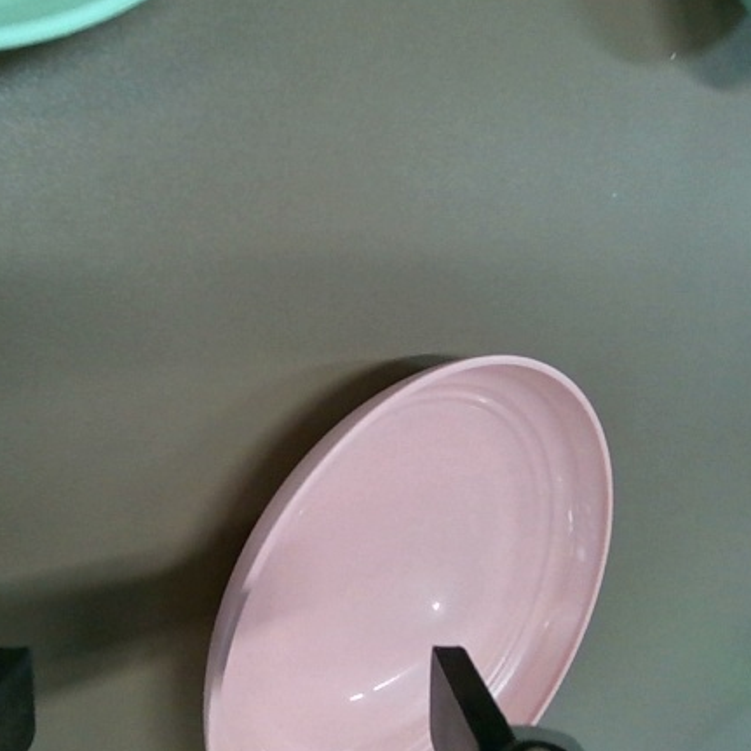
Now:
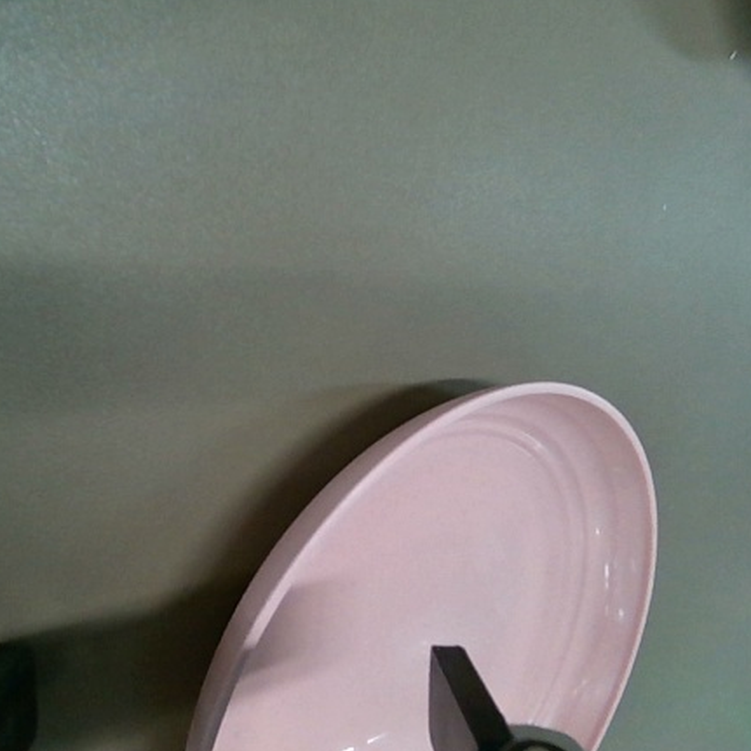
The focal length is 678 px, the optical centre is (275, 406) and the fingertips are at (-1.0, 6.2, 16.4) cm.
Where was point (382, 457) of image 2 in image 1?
[355, 421]
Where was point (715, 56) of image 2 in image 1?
[655, 59]
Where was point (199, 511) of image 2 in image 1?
[204, 478]
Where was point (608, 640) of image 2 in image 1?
[574, 576]
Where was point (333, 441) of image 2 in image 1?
[319, 411]
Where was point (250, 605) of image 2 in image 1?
[247, 558]
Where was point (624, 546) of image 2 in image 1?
[584, 495]
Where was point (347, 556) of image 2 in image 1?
[332, 510]
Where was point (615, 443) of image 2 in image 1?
[569, 406]
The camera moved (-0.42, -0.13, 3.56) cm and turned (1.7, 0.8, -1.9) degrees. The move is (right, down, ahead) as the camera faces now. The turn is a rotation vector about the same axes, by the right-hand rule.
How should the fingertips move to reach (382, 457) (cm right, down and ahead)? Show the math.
Same point in image 1: (355, 421)
Lens distortion: small
With the camera's turn undone = (355, 421) rotated by (-1.7, -0.8, 1.9) degrees = (345, 444)
Parallax in x = 345 - 382 = -37 px
Pixels from centre = 345 - 275 = 70 px
Depth = (focal length × move right - pixels from centre × move ahead) / parallax = (678 × (-0.42) - 70 × 3.56) / (-37) = (-284.76 - 249.2) / (-37) = -533.96 / (-37) = 14.4 cm
Right of the camera = (x - centre x) × depth / focal length = (382 - 275) × 14.4 / 678 = 2.3 cm
Down from the camera = (y - centre y) × depth / focal length = (457 - 406) × 14.4 / 678 = 1.1 cm
Offset = (right, down, depth) - fingertips = (2.3, 1.1, 14.4) - (-1.0, 6.2, 16.4) = (3.3, -5.1, -2.0) cm
Between the fingers? no
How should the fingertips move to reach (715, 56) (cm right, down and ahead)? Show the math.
Same point in image 1: (655, 59)
Lens distortion: small
With the camera's turn undone = (655, 59) rotated by (-1.7, -0.8, 1.9) degrees = (648, 99)
Parallax in x = 648 - 715 = -67 px
Pixels from centre = 648 - 275 = 373 px
Depth = (focal length × move right - pixels from centre × move ahead) / parallax = (678 × (-0.42) - 373 × 3.56) / (-67) = (-284.76 - 1327.88) / (-67) = -1612.64 / (-67) = 24.1 cm
Right of the camera ≈ 15.8 cm
Down from the camera ≈ -12.6 cm
Offset = (right, down, depth) - fingertips = (15.8, -12.6, 24.1) - (-1.0, 6.2, 16.4) = (16.8, -18.8, 7.7) cm
Between the fingers? no
